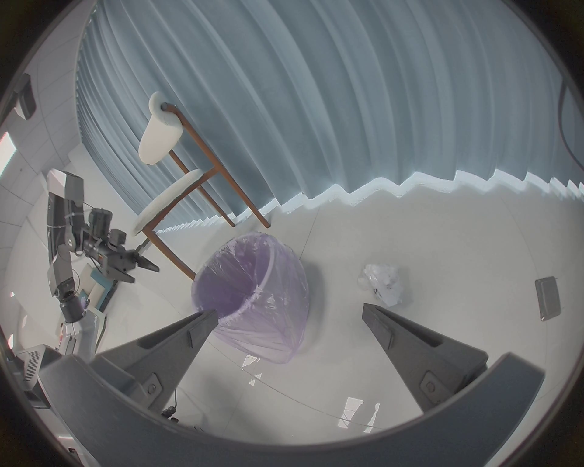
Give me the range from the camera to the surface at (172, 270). around 1.047 metres
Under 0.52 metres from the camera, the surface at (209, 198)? no
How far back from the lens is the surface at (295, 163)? around 0.648 metres
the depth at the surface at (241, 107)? around 0.561 metres
